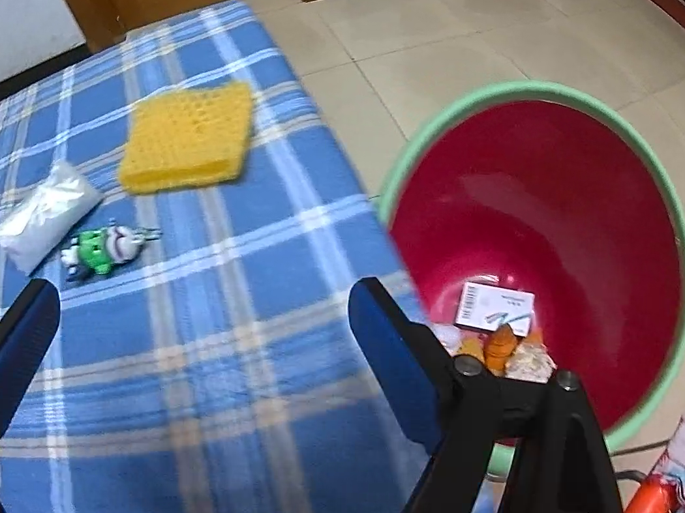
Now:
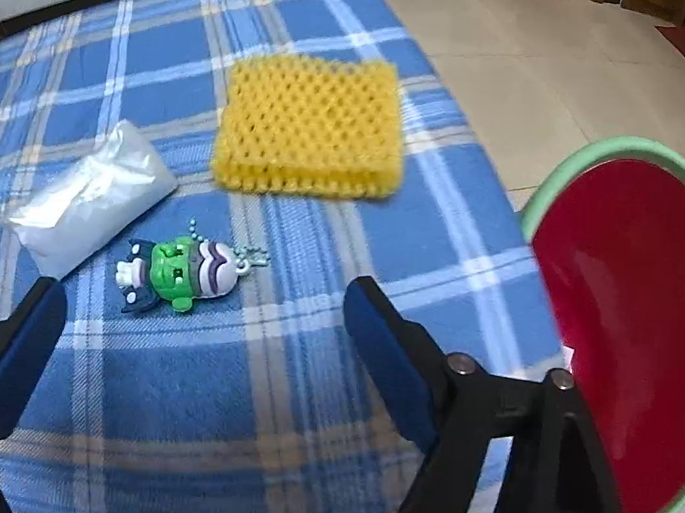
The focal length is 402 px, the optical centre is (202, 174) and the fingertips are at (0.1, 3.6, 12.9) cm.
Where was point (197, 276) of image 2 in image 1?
[108, 248]
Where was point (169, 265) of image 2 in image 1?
[89, 244]
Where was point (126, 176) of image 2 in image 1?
[64, 195]
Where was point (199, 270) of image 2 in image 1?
[107, 243]
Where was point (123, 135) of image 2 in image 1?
[59, 168]
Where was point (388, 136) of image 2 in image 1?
[234, 135]
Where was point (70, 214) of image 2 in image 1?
[30, 224]
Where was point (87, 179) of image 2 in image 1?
[38, 200]
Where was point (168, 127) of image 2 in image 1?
[99, 159]
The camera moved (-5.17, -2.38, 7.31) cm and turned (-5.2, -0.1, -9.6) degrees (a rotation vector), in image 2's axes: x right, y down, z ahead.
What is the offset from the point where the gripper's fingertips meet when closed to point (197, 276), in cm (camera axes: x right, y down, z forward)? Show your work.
Match in image 1: (108, 248)
Lens distortion: small
Without the rotation = (108, 248) rotated by (5.2, 0.1, 9.6) degrees = (102, 195)
Disparity in x = 102 − 197 = -95 px
Pixels from centre = 102 − 202 = -100 px
Depth = (focal length × move right − pixels from centre × move ahead) ÷ disparity = (402 × (-5.17) − (-100) × 7.31) ÷ (-95) = (-2078.34 − (-731)) ÷ (-95) = -1347.34 ÷ (-95) = 14.2 cm
Right of the camera = (x − centre x) × depth ÷ focal length = (197 − 202) × 14.2 ÷ 402 = -0.2 cm
Down from the camera = (y − centre y) × depth ÷ focal length = (276 − 174) × 14.2 ÷ 402 = 3.6 cm
From the fingertips = (right, down, depth) − fingertips = (-0.2, 3.6, 14.2) − (0.1, 3.6, 12.9) = (-0.3, 0.0, 1.3) cm
Between the fingers? maybe
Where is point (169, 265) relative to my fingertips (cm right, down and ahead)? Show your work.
Match in image 1: (89, 244)
Lens distortion: small
Without the rotation = (89, 244) rotated by (5.2, 0.1, 9.6) degrees = (84, 188)
Disparity in x = 84 − 169 = -85 px
Pixels from centre = 84 − 202 = -118 px
Depth = (focal length × move right − pixels from centre × move ahead) ÷ disparity = (402 × (-5.17) − (-118) × 7.31) ÷ (-85) = (-2078.34 − (-862.58)) ÷ (-85) = -1215.76 ÷ (-85) = 14.3 cm
Right of the camera = (x − centre x) × depth ÷ focal length = (169 − 202) × 14.3 ÷ 402 = -1.2 cm
Down from the camera = (y − centre y) × depth ÷ focal length = (265 − 174) × 14.3 ÷ 402 = 3.2 cm
From the fingertips = (right, down, depth) − fingertips = (-1.2, 3.2, 14.3) − (0.1, 3.6, 12.9) = (-1.3, -0.4, 1.4) cm
Between the fingers? no
